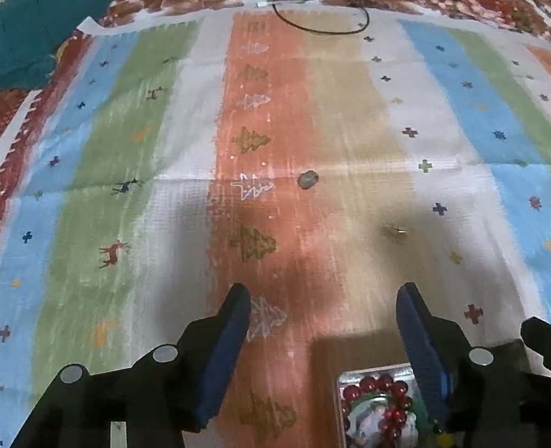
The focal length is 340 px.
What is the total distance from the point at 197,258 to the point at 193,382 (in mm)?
223

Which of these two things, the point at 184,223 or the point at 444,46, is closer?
the point at 184,223

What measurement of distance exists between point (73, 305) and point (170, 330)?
10.7 cm

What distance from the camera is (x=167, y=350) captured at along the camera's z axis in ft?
0.280

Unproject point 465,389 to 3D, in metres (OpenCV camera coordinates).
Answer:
(0.046, 0.042, 0.067)

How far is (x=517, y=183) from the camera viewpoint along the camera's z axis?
1.079ft

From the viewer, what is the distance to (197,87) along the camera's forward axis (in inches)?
16.75

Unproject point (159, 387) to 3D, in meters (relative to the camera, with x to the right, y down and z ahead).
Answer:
(-0.029, 0.039, 0.071)

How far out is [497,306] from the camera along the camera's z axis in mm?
257

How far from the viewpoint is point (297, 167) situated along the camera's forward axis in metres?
0.349

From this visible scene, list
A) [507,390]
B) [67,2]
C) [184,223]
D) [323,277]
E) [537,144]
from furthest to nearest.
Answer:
[67,2], [537,144], [184,223], [323,277], [507,390]

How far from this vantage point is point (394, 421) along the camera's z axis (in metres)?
0.212

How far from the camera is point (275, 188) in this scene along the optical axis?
13.16 inches

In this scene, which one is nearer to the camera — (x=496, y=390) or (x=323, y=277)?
(x=496, y=390)

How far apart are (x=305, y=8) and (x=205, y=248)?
0.518m

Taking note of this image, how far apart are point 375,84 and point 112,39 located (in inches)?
20.03

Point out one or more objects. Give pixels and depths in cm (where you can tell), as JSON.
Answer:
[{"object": "striped cloth", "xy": [141, 176], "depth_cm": 34.6}, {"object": "red bead bracelet", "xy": [379, 423]}]

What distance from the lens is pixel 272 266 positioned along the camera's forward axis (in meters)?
0.289
